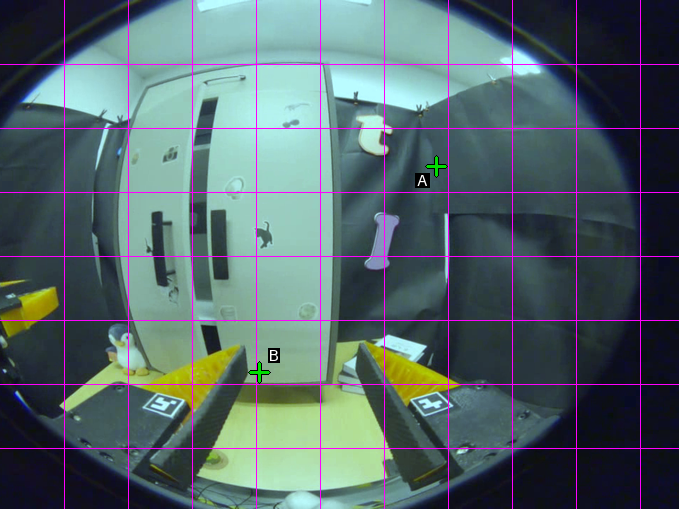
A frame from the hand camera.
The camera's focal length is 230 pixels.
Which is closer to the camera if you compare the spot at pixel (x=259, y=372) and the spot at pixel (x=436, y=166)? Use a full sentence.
Out of the spot at pixel (x=259, y=372) and the spot at pixel (x=436, y=166), closest to the camera is the spot at pixel (x=259, y=372).
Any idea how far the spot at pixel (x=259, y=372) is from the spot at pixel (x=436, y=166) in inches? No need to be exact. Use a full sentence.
The direct distance between the spot at pixel (x=259, y=372) and the spot at pixel (x=436, y=166) works out to 47 in.
